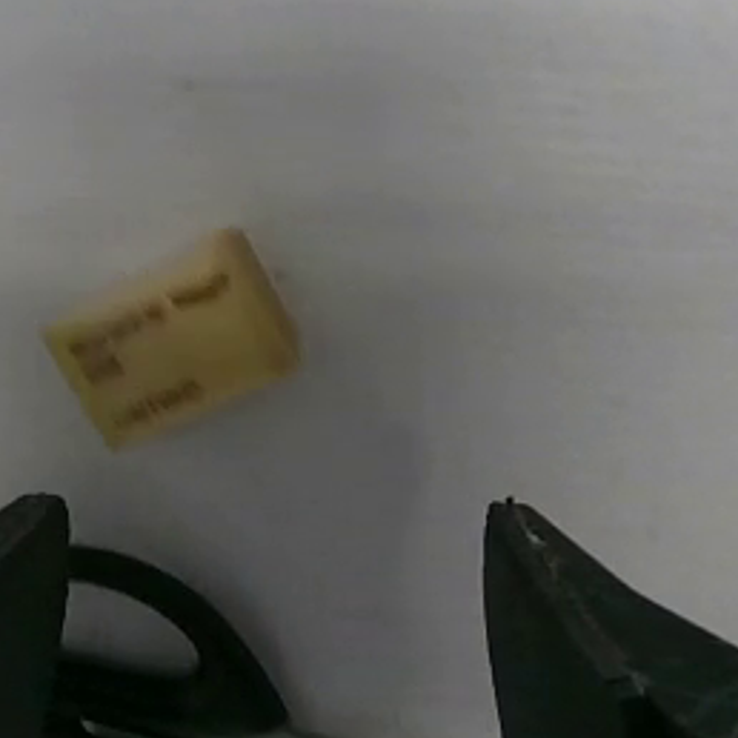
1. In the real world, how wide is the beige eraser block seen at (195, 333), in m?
My estimate is 0.023 meters.
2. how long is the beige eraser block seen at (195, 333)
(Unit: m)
Roughly 0.034 meters at its longest.
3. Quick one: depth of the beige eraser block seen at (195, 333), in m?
It's about 0.167 meters away.
